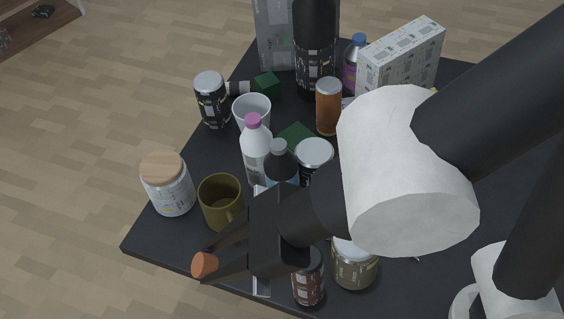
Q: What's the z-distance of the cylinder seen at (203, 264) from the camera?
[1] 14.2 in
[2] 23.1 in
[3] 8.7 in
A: 2
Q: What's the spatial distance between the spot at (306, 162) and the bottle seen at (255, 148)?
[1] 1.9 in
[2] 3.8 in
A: 2
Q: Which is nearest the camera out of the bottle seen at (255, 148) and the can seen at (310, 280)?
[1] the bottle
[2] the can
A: 2
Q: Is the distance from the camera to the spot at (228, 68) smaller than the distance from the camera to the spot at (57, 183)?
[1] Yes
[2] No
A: 2
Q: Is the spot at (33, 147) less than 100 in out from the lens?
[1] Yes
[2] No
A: 1
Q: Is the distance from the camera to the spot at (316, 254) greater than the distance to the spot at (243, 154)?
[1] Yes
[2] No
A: 2
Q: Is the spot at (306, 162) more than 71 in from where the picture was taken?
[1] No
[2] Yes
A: 1
